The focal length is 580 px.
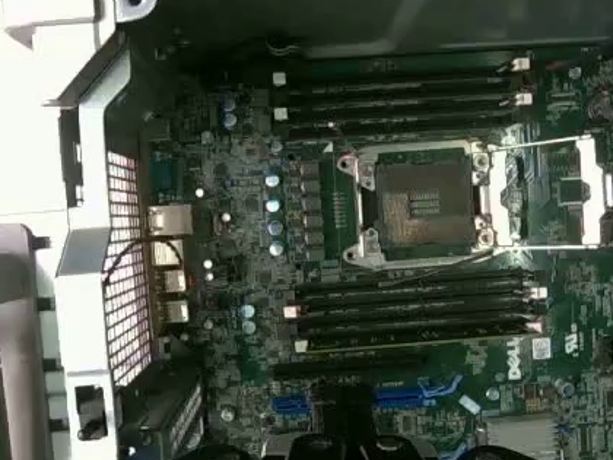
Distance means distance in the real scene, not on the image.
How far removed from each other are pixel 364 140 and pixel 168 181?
119 mm

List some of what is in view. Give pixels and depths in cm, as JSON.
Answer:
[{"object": "open processor socket", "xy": [426, 202], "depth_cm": 34.8}]

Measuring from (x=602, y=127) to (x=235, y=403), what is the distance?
28.2 centimetres

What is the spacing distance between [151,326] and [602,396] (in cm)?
27.7

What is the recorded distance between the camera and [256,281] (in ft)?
1.15

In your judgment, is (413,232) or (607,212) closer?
(607,212)

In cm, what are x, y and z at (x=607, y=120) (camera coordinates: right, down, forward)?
(18.3, -6.6, 34.5)

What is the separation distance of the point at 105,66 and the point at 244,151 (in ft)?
0.46

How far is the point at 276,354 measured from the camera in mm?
351

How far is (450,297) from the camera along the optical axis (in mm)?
349

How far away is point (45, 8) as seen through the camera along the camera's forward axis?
0.20m

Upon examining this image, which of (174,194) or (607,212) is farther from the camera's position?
(174,194)

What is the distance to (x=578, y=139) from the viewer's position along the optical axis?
30.5 cm

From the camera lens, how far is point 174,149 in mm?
346

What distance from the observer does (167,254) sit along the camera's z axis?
322 mm

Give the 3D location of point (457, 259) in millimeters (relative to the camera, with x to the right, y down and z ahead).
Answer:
(92, 18, 350)

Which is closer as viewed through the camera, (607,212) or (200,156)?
(607,212)

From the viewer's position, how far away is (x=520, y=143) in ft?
1.14
